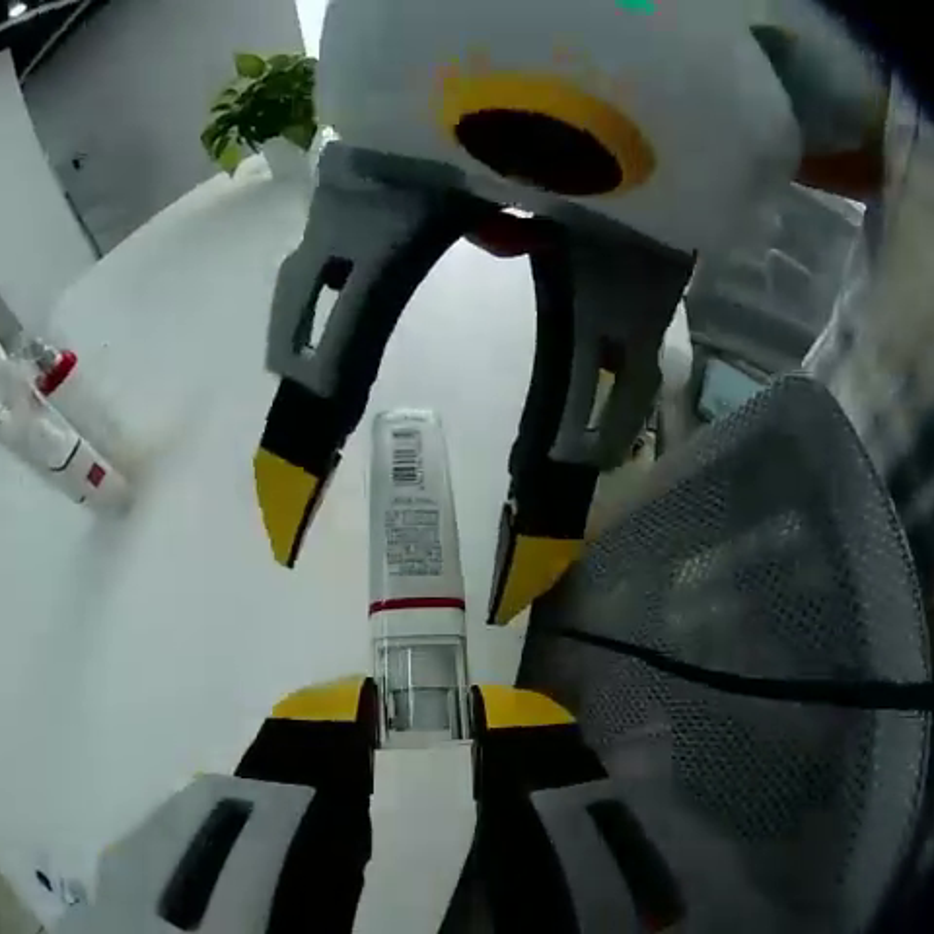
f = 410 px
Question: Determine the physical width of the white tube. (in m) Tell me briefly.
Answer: Edge to edge, the white tube spans 0.026 metres.

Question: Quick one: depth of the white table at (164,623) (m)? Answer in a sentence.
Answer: From where the picture was taken, the white table is about 0.237 metres away.

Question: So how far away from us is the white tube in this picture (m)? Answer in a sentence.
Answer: The white tube lies at roughly 0.123 metres from the camera.

